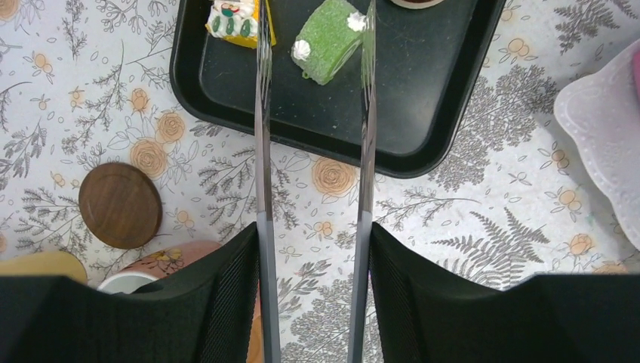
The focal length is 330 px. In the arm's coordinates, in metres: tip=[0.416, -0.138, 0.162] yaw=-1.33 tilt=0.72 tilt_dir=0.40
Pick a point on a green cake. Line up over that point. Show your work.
Green cake: at (330, 37)
Spot straight below the gripper: (341, 180)
Gap right in the picture ≈ -0.005 m
Gap up in the picture ≈ 0.108 m
Picture right, in the arm's axes = (cos(yaw), sin(yaw)) = (cos(-1.33), sin(-1.33)) = (0.238, -0.971)
Picture up, in the arm's axes = (-sin(yaw), cos(yaw)) = (0.971, 0.238)
Move = gap right × picture right + gap up × picture up = -0.005 × (0.238, -0.971) + 0.108 × (0.971, 0.238) = (0.104, 0.031) m
New position = tip + move = (0.416, -0.138) + (0.104, 0.031) = (0.520, -0.107) m
Distance to move = √(0.104² + 0.031²) = 0.109 m
Lined up before the move (within 0.02 m)? 0.109 ≥ 0.02, so no
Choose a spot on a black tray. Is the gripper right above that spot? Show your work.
Black tray: at (434, 39)
Spot straight below the gripper: (341, 180)
Gap right in the picture ≈ 0.073 m
Gap up in the picture ≈ 0.117 m
Picture right, in the arm's axes = (cos(yaw), sin(yaw)) = (cos(-1.33), sin(-1.33)) = (0.238, -0.971)
Picture up, in the arm's axes = (-sin(yaw), cos(yaw)) = (0.971, 0.238)
Move = gap right × picture right + gap up × picture up = 0.073 × (0.238, -0.971) + 0.117 × (0.971, 0.238) = (0.131, -0.043) m
New position = tip + move = (0.416, -0.138) + (0.131, -0.043) = (0.547, -0.181) m
Distance to move = √(0.131² + (-0.043)²) = 0.138 m
Lined up (within 0.02 m)? 0.138 ≥ 0.02, so no
